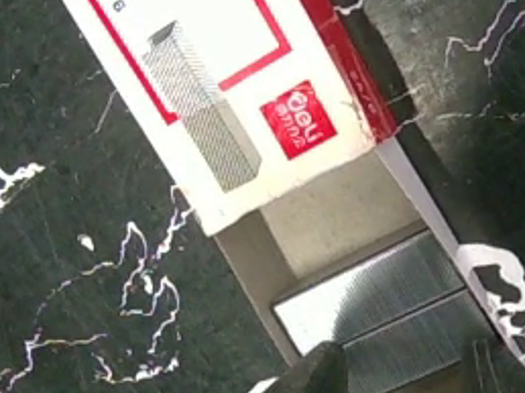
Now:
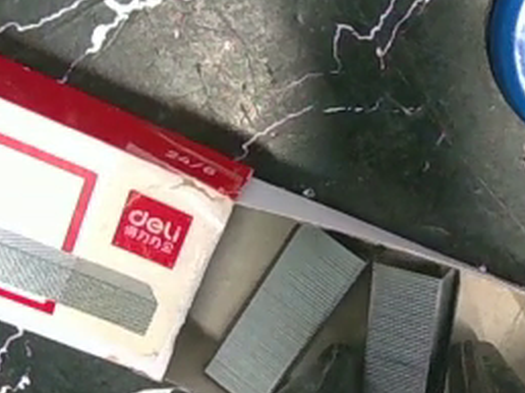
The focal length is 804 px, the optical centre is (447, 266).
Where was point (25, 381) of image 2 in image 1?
[174, 363]
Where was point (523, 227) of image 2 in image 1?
out of view
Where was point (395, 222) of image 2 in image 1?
[501, 224]
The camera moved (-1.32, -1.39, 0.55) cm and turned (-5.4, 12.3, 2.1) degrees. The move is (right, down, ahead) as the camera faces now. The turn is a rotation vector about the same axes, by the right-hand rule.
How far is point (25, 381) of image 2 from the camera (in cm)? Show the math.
Same point in image 1: (174, 363)
Lens distortion: small
With the camera's turn undone = (174, 363) rotated by (5.4, -12.3, -2.1) degrees = (-31, 307)
Parallax in y = 307 − 381 = -74 px
Pixels from centre = 307 − 266 = 41 px
Depth = (focal length × move down − pixels from centre × move ahead) / parallax = (804 × (-1.39) − 41 × 0.55) / (-74) = (-1117.56 − 22.55) / (-74) = -1140.11 / (-74) = 15.4 cm
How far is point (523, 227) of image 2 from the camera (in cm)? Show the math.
Same point in image 1: out of view, so can't triangulate
Depth by eye ≈ 14.2 cm
